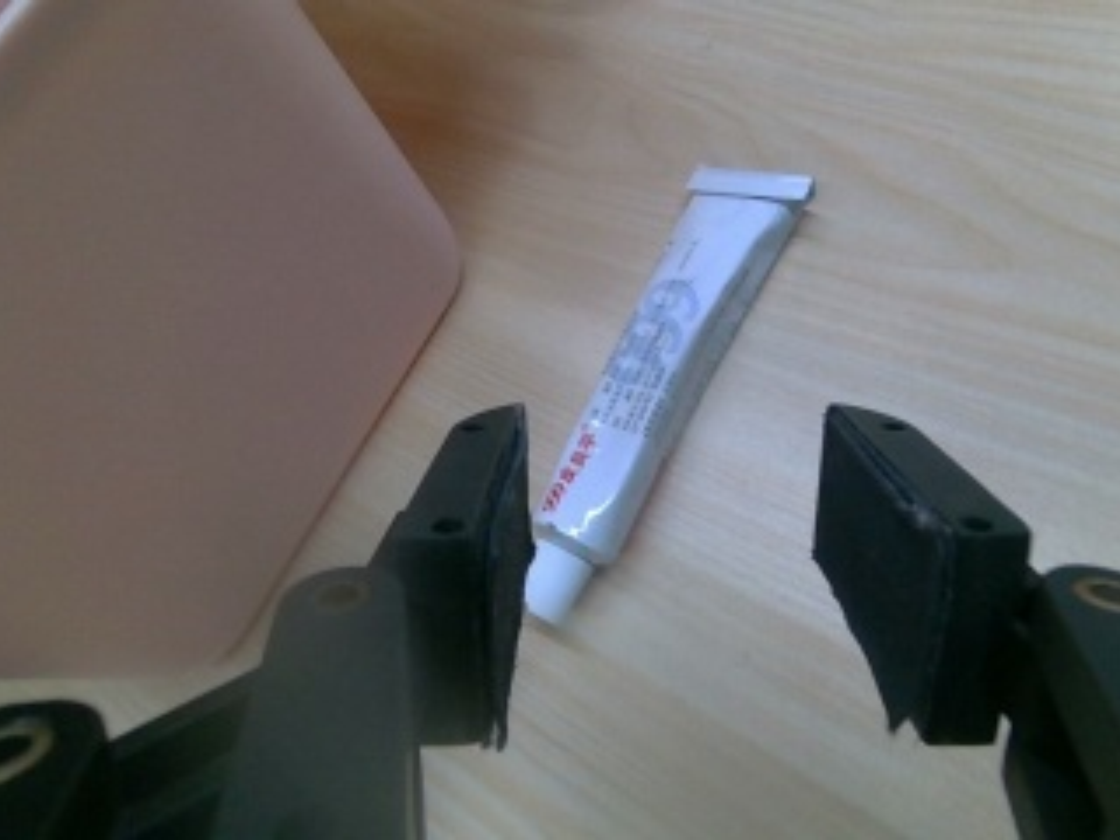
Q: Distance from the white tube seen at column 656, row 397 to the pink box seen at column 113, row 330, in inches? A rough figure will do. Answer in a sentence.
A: The direct distance between the pink box seen at column 113, row 330 and the white tube seen at column 656, row 397 works out to 4 inches.
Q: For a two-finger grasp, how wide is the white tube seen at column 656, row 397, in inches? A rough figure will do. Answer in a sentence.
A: A gripper closing on the white tube seen at column 656, row 397 needs an opening of about 1 inch.
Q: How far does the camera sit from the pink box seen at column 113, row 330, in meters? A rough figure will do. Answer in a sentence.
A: The estimated depth of the pink box seen at column 113, row 330 from the camera is 0.14 meters.
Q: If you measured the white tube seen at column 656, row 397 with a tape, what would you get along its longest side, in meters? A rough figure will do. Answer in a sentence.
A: The overall length of the white tube seen at column 656, row 397 works out to 0.13 meters.
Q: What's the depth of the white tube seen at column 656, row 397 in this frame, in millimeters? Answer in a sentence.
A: The white tube seen at column 656, row 397 is at a depth of 179 millimeters.
